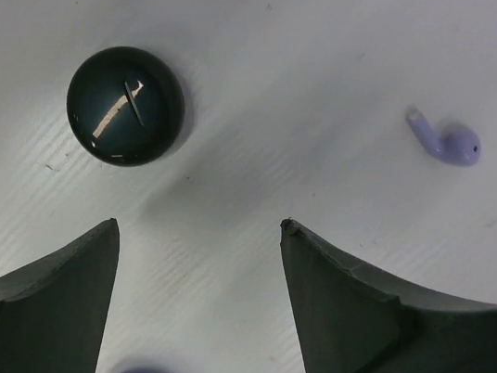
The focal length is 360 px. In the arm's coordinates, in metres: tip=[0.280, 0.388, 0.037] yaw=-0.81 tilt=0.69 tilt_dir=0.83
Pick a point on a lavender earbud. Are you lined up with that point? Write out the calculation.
Lavender earbud: at (458, 149)
Where the gripper would land if lowered straight down: (202, 211)
Error right in the image ≈ 0.107 m
Error up in the image ≈ 0.032 m
Image right, in the arm's axes = (cos(yaw), sin(yaw)) = (cos(-0.81), sin(-0.81)) = (0.689, -0.724)
Image up, in the arm's axes = (-sin(yaw), cos(yaw)) = (0.724, 0.689)
Move = error right × image right + error up × image up = 0.107 × (0.689, -0.724) + 0.032 × (0.724, 0.689) = (0.097, -0.055) m
Goal = tip + move = (0.280, 0.388) + (0.097, -0.055) = (0.377, 0.333) m
Length of the move = √(0.097² + (-0.055)²) = 0.112 m
Lined up (within 0.02 m)? 0.112 ≥ 0.02, so no
